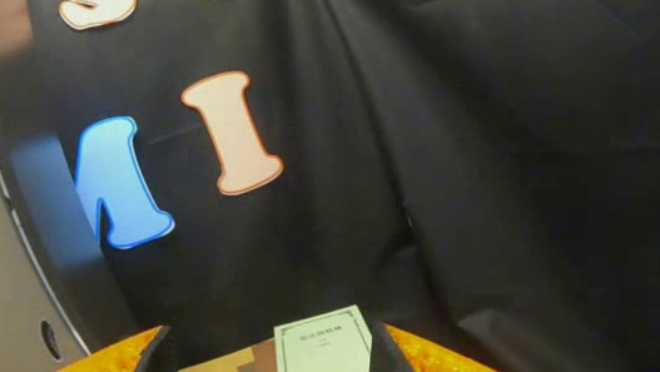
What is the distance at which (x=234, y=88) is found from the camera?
427 millimetres

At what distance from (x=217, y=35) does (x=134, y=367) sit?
414 millimetres

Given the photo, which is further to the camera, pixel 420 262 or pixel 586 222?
pixel 420 262

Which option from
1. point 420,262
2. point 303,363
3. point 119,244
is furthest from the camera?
point 420,262

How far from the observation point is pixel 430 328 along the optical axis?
467mm

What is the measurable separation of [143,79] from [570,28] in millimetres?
419

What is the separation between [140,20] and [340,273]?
41.4 centimetres

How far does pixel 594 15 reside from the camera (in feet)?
0.80

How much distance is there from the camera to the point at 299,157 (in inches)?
18.19

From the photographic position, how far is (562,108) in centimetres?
29.4

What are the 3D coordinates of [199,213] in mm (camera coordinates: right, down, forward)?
(-141, 35, 418)

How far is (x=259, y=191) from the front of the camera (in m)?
0.45

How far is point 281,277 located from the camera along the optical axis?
1.520 feet

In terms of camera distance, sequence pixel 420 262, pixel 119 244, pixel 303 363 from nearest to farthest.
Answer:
pixel 303 363
pixel 119 244
pixel 420 262

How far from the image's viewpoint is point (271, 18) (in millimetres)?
436

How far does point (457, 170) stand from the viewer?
39.0 cm

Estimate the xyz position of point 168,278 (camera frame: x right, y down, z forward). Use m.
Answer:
(-0.174, 0.119, 0.403)

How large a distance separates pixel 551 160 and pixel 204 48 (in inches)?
15.09

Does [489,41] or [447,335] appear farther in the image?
[447,335]

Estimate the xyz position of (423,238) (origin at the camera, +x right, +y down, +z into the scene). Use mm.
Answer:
(105, 66, 433)

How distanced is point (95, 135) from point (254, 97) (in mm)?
184

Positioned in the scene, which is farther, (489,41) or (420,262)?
(420,262)

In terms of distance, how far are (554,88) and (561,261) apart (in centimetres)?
18.8
